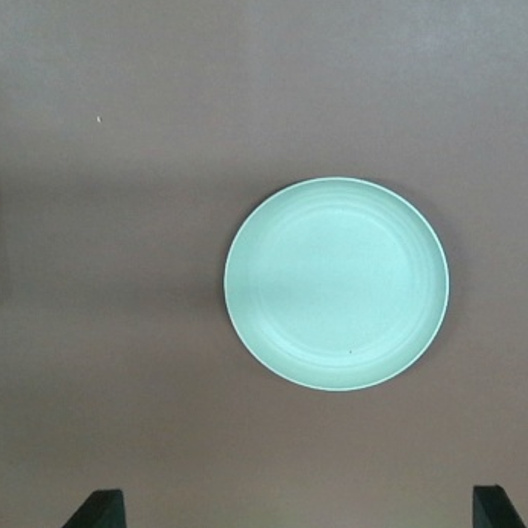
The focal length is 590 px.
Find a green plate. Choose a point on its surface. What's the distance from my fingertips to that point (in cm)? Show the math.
Where the fingertips would meet: pixel (299, 498), depth ≈ 16.4 cm
Green plate: pixel (337, 280), depth ≈ 60.7 cm
Forward = object depth − fingertip depth = 60.7 − 16.4 = 44.3 cm
Right of the fingertips ≈ 0.9 cm
Down from the fingertips ≈ -6.3 cm
Straight-line distance = √(forward² + right² + down²) = √(44.3² + 0.9² + (-6.3)²) = 44.8 cm
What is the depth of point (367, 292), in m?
0.61
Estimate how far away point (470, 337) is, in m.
0.63
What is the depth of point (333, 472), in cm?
68.8
